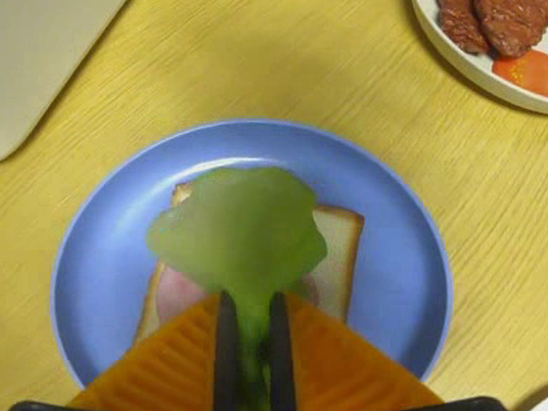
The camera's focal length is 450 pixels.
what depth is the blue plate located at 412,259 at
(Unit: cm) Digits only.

22.9

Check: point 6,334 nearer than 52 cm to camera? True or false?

true

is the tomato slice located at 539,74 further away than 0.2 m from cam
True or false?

true

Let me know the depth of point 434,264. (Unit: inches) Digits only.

8.6

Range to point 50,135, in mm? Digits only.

286

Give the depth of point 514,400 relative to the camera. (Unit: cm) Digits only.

20.9

